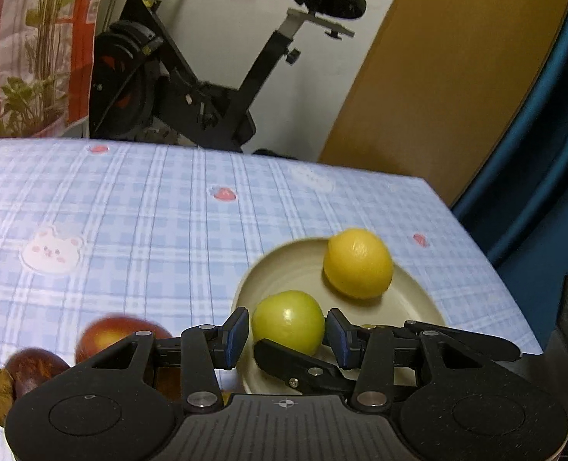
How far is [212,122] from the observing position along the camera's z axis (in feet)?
2.998

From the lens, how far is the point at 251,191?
12.90 inches

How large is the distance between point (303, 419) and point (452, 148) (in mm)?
590

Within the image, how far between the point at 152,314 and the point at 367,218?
280 millimetres

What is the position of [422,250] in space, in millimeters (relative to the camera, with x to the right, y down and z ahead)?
(185, 25, 356)

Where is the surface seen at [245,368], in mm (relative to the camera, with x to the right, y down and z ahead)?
(-24, 85, 164)

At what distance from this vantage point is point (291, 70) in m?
1.016

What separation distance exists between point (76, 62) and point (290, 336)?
3.461ft

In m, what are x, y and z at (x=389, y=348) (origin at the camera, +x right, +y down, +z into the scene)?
(0.034, 0.038, 0.084)

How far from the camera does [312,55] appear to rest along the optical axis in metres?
0.964

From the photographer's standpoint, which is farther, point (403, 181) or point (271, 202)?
point (403, 181)

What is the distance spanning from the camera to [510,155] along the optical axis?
0.437 m

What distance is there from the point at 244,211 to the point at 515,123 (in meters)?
0.542

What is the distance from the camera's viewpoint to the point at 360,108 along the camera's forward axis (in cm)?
50.3

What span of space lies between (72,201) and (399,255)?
14.47 inches

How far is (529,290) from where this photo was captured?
0.376 metres

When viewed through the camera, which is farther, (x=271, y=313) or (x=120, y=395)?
(x=271, y=313)

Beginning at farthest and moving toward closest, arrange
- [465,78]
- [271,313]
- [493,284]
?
[465,78], [493,284], [271,313]

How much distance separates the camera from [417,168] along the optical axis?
1.784 feet

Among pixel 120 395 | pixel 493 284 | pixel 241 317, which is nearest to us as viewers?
pixel 120 395

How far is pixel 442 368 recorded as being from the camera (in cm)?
6.6

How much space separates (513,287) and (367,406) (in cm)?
55.1

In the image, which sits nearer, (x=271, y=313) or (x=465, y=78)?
(x=271, y=313)
